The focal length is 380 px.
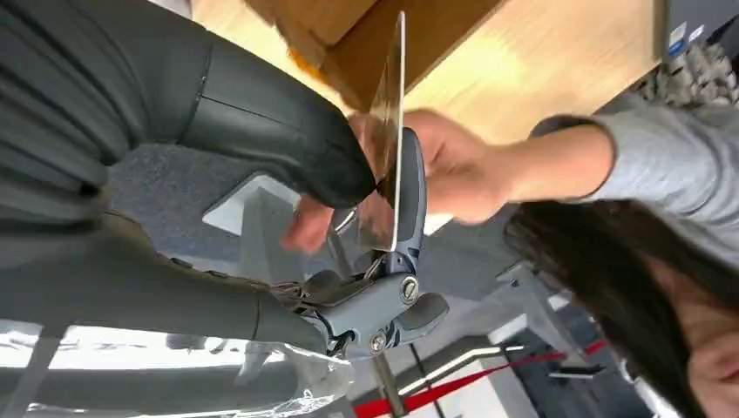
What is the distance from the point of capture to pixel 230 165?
1369mm

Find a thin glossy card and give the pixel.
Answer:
[390,148]

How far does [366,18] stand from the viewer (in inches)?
8.03

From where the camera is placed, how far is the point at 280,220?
4.931 feet

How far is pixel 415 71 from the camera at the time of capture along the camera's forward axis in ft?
0.578

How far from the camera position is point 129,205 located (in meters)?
1.344

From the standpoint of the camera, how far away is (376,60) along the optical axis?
0.192 meters

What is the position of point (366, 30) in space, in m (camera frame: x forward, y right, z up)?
(0.202, -0.002, 0.098)

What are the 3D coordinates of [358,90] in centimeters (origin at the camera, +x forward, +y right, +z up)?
(19.5, -0.6, 6.3)

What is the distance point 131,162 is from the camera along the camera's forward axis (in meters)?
1.206

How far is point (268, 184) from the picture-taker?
149.3 cm
